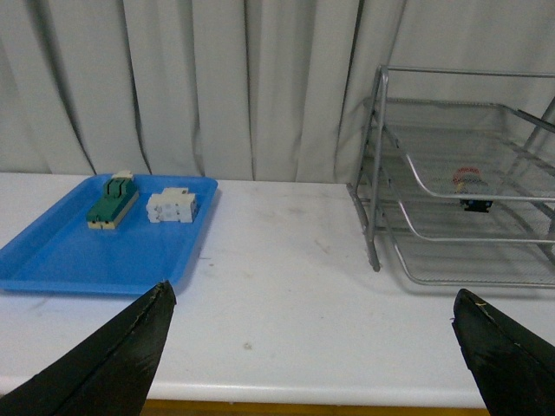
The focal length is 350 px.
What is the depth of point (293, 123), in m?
0.66
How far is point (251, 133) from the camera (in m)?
0.69
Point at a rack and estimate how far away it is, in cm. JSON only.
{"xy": [473, 225], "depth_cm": 61.4}
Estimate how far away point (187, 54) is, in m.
0.59
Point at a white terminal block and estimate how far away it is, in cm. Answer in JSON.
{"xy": [174, 204], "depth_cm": 59.1}
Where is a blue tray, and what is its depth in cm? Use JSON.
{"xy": [58, 256], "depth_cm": 51.6}
